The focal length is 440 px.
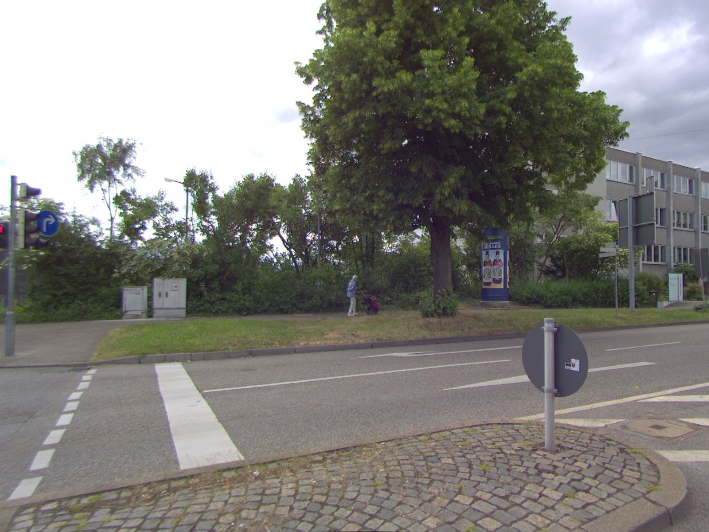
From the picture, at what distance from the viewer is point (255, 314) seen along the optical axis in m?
13.2

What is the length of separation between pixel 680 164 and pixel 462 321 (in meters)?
40.7

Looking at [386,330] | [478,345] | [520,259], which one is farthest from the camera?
[520,259]

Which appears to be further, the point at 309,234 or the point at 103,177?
the point at 309,234

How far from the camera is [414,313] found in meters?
14.1

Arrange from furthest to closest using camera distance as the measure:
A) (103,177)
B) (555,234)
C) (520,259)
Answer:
(520,259) > (555,234) > (103,177)

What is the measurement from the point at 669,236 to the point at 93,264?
45078 mm

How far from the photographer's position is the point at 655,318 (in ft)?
53.2

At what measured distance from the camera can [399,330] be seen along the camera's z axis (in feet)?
38.0

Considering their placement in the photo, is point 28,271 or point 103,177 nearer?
point 28,271

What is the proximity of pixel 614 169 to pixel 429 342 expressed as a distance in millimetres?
34430

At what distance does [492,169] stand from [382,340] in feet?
24.7

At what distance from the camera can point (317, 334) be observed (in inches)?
422

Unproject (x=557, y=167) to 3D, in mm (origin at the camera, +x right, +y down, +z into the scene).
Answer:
(7647, -3560, 16236)

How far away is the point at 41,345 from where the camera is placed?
9.40 meters

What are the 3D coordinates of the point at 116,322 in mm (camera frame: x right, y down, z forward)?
(-6465, 1466, 12056)

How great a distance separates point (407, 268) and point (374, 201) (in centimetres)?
927

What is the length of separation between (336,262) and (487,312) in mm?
9656

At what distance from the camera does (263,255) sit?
65.7ft

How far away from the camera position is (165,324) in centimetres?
1036

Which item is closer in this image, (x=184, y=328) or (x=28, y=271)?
(x=184, y=328)

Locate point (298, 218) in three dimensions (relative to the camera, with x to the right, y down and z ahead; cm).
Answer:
(-248, -204, 1958)

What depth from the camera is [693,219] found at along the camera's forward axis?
41290 mm
